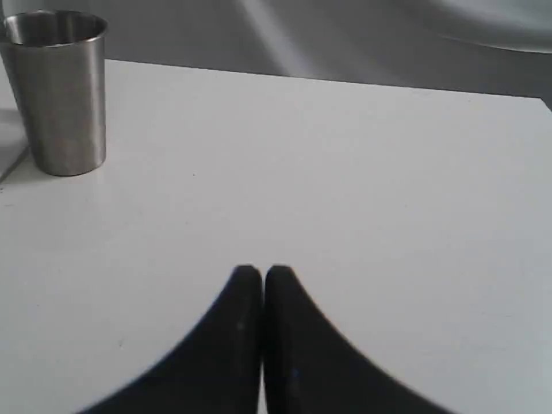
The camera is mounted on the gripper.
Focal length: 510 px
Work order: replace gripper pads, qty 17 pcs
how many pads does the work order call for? 17 pcs
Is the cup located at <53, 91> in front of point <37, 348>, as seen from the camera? no
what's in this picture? A white table with a silver metal cup at the upper left and a dark gripper at the bottom.
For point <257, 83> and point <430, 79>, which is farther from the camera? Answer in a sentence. The more distant is point <430, 79>.
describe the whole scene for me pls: A mostly bare white tabletop fills the view, with a shiny metal cup standing near its far left corner. Dark gripper fingers poke in from the bottom edge. Behind the table there's a grey backdrop.
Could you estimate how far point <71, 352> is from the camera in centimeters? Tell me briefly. Looks like 30.0 centimetres.
